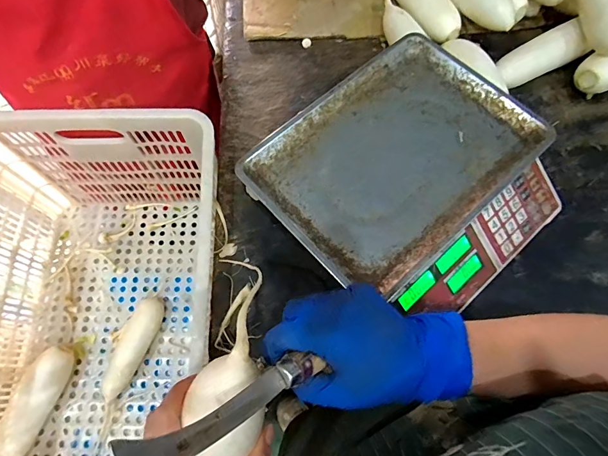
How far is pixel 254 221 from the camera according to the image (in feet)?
1.813

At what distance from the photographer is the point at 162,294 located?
74.8 cm

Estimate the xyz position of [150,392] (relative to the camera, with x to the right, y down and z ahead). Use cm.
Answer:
(-28.7, 30.6, 69.1)

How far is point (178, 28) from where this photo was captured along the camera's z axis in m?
0.540

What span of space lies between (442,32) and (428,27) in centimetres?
2.9

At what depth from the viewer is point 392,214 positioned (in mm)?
466

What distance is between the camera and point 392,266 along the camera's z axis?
0.434 meters

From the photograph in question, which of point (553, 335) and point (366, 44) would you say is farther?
point (366, 44)

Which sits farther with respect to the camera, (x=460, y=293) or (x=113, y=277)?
(x=113, y=277)

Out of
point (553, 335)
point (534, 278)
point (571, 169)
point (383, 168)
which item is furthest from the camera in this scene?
point (571, 169)

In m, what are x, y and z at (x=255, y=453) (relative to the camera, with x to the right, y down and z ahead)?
(-0.038, 0.173, 0.291)

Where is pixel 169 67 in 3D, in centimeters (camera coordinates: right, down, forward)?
(-22.2, -26.3, 60.9)

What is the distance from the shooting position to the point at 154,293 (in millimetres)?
751

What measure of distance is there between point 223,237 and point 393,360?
32.8 cm

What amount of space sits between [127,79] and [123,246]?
0.366m

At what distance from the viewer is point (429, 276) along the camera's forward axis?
18.70 inches

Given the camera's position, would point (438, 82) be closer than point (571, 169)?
Yes

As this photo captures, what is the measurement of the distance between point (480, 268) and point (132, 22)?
56.1cm

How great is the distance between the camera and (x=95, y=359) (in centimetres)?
70.7

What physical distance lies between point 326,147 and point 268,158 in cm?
7.8

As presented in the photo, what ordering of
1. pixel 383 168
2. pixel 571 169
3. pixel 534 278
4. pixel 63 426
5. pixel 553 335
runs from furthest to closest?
pixel 63 426
pixel 571 169
pixel 534 278
pixel 383 168
pixel 553 335

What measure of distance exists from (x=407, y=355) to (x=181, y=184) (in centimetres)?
59.2

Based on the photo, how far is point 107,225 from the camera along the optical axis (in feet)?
2.588
